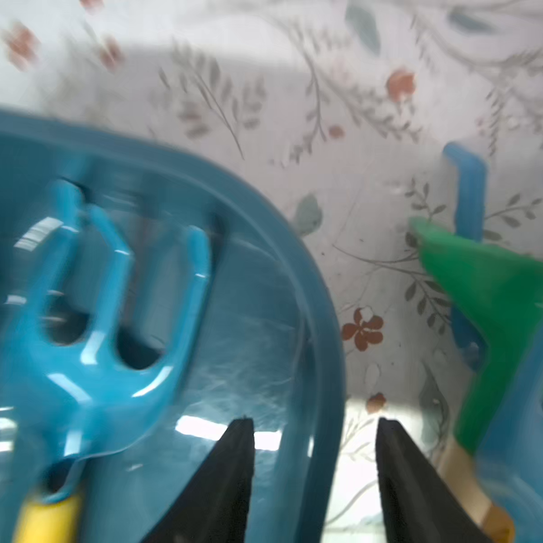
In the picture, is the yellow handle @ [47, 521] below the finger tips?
Yes.
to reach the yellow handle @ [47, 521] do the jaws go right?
No.
